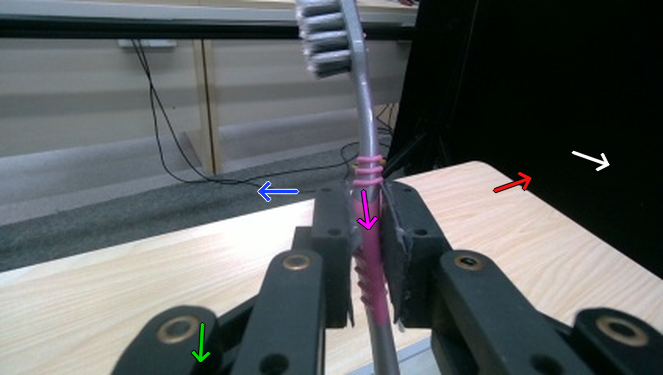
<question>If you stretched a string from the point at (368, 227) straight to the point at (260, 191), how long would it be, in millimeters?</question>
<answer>About 1443 mm.</answer>
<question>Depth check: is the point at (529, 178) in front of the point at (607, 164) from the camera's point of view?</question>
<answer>nope</answer>
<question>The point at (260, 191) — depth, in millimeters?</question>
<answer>It's about 1503 mm away.</answer>
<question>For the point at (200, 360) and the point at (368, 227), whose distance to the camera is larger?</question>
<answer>The point at (368, 227), by depth.</answer>
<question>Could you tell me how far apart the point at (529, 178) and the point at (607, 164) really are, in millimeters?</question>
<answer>My estimate is 257 mm.</answer>
